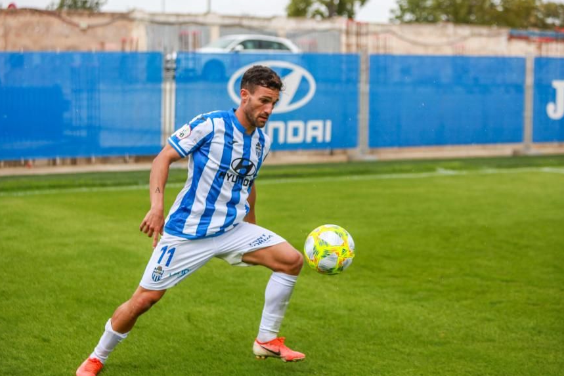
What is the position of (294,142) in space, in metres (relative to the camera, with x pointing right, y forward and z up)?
(0.25, 16.68, 0.91)

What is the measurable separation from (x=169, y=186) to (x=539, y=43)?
23137 mm

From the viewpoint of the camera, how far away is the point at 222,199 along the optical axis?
5323mm

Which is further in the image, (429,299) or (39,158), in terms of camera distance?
(39,158)

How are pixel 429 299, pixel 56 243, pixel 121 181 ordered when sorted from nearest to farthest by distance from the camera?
pixel 429 299, pixel 56 243, pixel 121 181

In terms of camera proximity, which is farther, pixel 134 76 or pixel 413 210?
pixel 134 76

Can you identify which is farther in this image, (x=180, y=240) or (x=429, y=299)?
(x=429, y=299)

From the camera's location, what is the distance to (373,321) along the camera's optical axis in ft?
21.2

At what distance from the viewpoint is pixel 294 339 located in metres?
6.04

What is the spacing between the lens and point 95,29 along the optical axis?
35761 millimetres

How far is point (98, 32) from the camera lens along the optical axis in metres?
36.0

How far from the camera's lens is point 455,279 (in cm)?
783

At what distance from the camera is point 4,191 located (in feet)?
43.2

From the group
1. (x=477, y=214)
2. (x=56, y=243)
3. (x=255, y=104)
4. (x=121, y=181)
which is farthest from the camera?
(x=121, y=181)

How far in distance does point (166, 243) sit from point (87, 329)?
135 cm

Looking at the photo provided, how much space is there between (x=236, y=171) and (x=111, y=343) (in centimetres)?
135

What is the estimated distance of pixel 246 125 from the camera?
17.4 feet

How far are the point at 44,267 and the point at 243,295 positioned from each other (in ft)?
7.13

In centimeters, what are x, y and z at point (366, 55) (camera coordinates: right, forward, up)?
(177, 1733, 278)

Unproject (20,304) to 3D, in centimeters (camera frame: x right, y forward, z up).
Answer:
(-214, 677, -95)

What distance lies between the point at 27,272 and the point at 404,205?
19.6ft

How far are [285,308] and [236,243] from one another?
0.58 meters

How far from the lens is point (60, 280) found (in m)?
7.58
